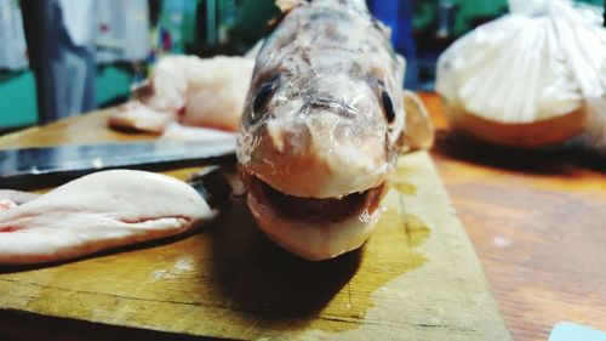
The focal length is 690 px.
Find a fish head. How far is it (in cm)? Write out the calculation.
Position in the image: (321, 126)
Edges: (241, 131), (402, 123)
Span in pixels = √((402 − 241)² + (131 − 123)²) = 161 px
Physical span ≈ 8.0 cm
Depth = focal length × physical span ÷ span in pixels = 690 × 8.0 ÷ 161 = 34.3 cm
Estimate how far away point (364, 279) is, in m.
0.374
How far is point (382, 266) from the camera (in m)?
0.391
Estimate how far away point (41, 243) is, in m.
0.361
